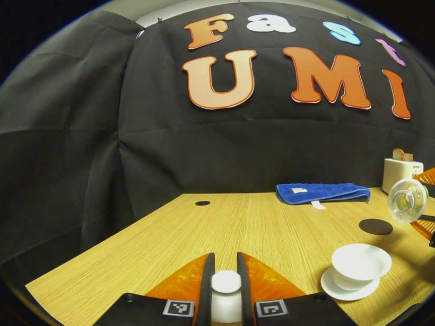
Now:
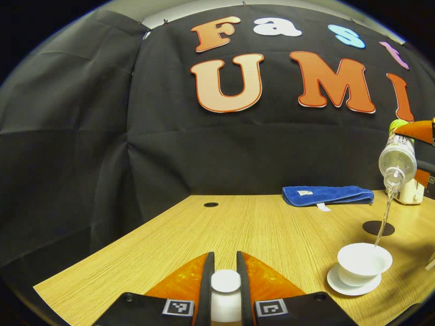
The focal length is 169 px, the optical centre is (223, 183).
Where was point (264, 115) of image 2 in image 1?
[257, 111]
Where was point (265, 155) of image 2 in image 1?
[258, 152]
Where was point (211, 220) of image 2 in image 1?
[202, 219]
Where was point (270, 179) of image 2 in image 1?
[263, 176]
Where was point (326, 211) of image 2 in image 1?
[321, 209]
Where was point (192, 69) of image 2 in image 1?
[184, 66]
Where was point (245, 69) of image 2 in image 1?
[238, 65]
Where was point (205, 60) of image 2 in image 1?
[197, 57]
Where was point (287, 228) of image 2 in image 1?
[280, 226]
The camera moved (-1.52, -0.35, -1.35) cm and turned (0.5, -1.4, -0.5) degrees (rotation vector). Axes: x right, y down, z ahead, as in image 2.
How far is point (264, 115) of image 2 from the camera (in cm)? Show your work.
In image 1: (257, 111)
Lens distortion: too large to triangulate
Depth by eye ~ 59.6 cm
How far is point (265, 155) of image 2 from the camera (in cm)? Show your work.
In image 1: (258, 152)
Lens distortion: too large to triangulate
Depth by eye ~ 64.7 cm
